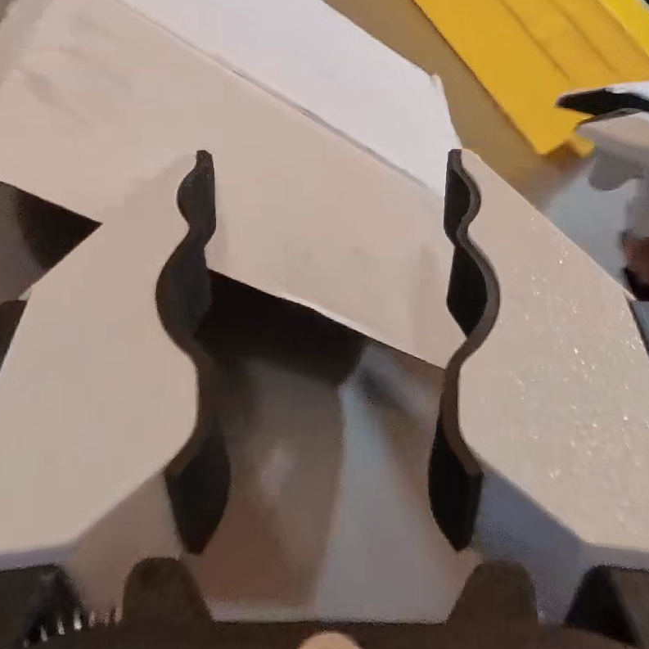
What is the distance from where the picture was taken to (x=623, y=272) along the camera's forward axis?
460 mm

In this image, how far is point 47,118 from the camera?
0.436 ft

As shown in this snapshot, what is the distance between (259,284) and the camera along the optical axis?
157mm

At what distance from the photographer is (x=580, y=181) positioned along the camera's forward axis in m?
0.512
